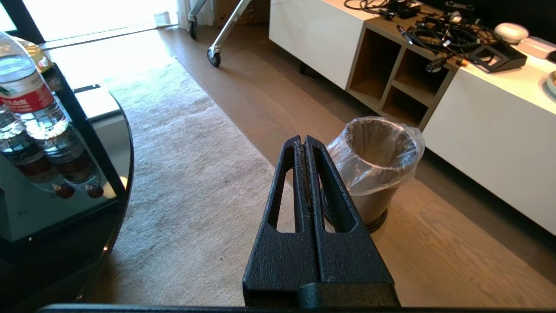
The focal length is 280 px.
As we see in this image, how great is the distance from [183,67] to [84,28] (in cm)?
82.8

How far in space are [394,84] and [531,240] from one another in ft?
2.25

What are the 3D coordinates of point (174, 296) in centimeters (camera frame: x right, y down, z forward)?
(-27.5, 35.2, 74.9)

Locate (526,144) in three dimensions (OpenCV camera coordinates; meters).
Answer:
(0.674, -0.052, 0.771)

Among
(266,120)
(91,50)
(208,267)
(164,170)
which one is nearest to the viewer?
(208,267)

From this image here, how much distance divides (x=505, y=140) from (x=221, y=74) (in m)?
1.25

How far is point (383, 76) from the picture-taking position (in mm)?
1312

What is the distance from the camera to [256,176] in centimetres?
103.8

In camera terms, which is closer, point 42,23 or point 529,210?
point 529,210

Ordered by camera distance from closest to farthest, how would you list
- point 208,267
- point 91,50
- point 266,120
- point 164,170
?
point 208,267 → point 164,170 → point 266,120 → point 91,50

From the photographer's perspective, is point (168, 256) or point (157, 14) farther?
point (157, 14)

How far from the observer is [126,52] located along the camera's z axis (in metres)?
1.59

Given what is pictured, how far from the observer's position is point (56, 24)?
5.585 ft

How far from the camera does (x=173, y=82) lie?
1.42m

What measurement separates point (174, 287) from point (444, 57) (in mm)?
1021

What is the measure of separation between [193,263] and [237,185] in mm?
298

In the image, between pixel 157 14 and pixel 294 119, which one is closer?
pixel 294 119

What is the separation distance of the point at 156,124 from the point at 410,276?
108.9cm

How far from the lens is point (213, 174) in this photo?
3.397 ft

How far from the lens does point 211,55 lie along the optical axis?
157.8 centimetres

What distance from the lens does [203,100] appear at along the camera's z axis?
1329 mm

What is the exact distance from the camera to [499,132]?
0.81m

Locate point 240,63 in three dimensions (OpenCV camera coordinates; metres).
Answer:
(-0.216, -0.563, 1.603)
